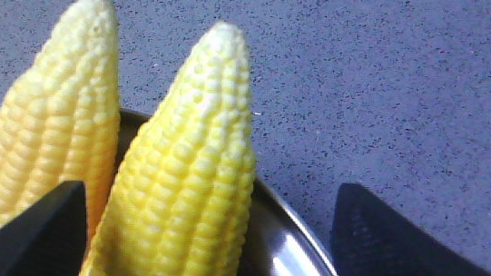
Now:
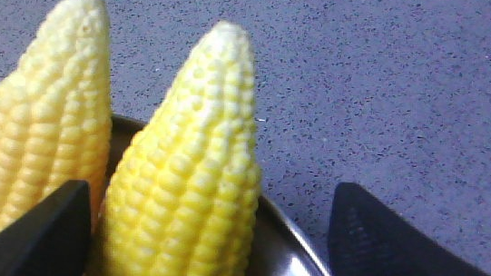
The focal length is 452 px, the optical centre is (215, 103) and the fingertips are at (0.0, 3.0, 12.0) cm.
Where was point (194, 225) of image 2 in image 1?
[196, 204]
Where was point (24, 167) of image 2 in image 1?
[41, 157]
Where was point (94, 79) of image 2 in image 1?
[104, 75]
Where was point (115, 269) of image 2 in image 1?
[126, 245]
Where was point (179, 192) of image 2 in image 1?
[182, 176]
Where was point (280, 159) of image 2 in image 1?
[276, 151]
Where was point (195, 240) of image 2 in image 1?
[197, 217]
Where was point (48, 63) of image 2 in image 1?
[62, 61]
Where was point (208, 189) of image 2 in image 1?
[208, 172]
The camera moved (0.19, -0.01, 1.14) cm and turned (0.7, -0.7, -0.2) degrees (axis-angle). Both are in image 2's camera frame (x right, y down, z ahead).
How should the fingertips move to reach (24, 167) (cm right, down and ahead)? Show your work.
Same point in image 1: (41, 157)
Lens distortion: small
Without the rotation = (41, 157) rotated by (-0.7, 0.7, 0.2) degrees = (47, 162)
Shift in x = 47 − 24 = 23 px
Pixels from centre = 47 − 215 = -168 px
Depth = (focal length × move right − pixels from centre × move ahead) / shift = (452 × 0.19 − (-168) × 1.14) / 23 = (85.88 − (-191.52)) / 23 = 277.4 / 23 = 12.1 cm
Right of the camera = (x − centre x) × depth / focal length = (24 − 215) × 12.1 / 452 = -5.1 cm
Down from the camera = (y − centre y) × depth / focal length = (167 − 103) × 12.1 / 452 = 1.7 cm
From the fingertips = (right, down, depth) − fingertips = (-5.1, 1.7, 12.1) − (0.0, 3.0, 12.0) = (-5.1, -1.3, 0.1) cm
Between the fingers? no
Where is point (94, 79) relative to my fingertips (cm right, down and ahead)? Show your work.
Same point in image 1: (104, 75)
Lens distortion: small
Without the rotation = (104, 75) rotated by (-0.7, 0.7, 0.2) degrees = (110, 80)
Shift in x = 110 − 94 = 16 px
Pixels from centre = 110 − 215 = -105 px
Depth = (focal length × move right − pixels from centre × move ahead) / shift = (452 × 0.19 − (-105) × 1.14) / 16 = (85.88 − (-119.7)) / 16 = 205.58 / 16 = 12.8 cm
Right of the camera = (x − centre x) × depth / focal length = (94 − 215) × 12.8 / 452 = -3.4 cm
Down from the camera = (y − centre y) × depth / focal length = (79 − 103) × 12.8 / 452 = -0.7 cm
From the fingertips = (right, down, depth) − fingertips = (-3.4, -0.7, 12.8) − (0.0, 3.0, 12.0) = (-3.4, -3.7, 0.8) cm
Between the fingers? no
